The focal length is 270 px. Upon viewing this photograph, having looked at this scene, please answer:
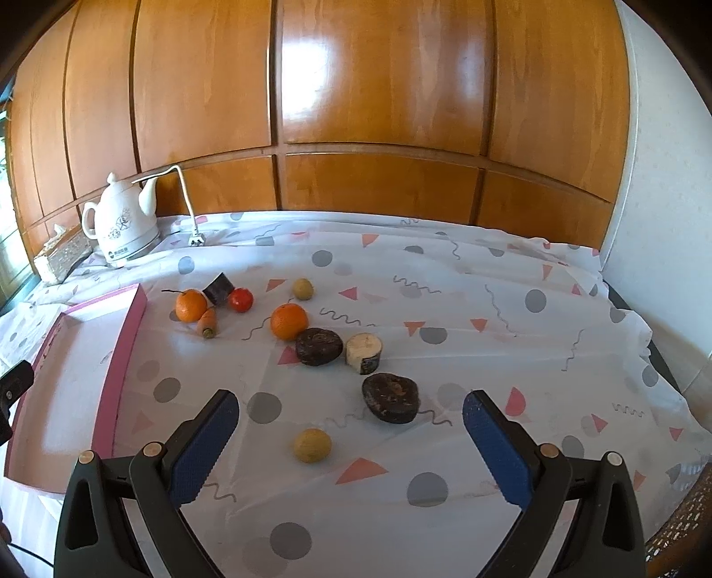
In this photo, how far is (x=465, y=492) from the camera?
0.153m

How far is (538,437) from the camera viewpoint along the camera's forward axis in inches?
7.19

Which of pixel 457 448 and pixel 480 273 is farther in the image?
pixel 480 273

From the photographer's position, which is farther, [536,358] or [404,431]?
[536,358]

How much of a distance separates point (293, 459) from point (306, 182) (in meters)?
0.465

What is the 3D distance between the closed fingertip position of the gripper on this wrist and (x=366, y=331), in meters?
0.167

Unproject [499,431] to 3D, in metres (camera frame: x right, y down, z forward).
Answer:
(0.051, 0.041, 0.076)

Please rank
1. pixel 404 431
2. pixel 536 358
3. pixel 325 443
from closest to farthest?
pixel 325 443, pixel 404 431, pixel 536 358

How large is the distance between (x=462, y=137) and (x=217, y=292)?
469 millimetres

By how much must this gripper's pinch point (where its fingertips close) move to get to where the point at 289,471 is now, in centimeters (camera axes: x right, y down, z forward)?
(-4.4, 7.9, 4.0)

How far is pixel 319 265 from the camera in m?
0.394

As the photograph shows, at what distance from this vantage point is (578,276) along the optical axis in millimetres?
359

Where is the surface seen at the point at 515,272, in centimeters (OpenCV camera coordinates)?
(25.9, -5.7, 36.8)

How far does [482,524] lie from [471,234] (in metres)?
0.470

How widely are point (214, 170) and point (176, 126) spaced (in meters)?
0.153

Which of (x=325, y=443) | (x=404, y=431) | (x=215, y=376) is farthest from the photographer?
(x=215, y=376)

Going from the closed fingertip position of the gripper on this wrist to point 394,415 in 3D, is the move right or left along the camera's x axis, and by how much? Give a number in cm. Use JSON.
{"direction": "right", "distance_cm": 3.2}

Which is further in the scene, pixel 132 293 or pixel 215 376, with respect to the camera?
pixel 132 293

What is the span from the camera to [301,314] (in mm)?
271

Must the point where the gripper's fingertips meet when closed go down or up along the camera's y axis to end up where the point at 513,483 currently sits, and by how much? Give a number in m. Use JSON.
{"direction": "down", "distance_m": 0.017}

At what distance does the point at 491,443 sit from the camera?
0.080m

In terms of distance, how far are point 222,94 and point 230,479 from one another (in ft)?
1.967

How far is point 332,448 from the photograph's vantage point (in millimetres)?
187

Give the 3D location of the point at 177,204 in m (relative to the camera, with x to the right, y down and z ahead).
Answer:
(-0.400, -0.244, 0.514)

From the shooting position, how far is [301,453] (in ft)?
0.559

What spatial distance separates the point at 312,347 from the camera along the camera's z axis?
24.4 centimetres

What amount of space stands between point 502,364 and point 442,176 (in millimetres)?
359
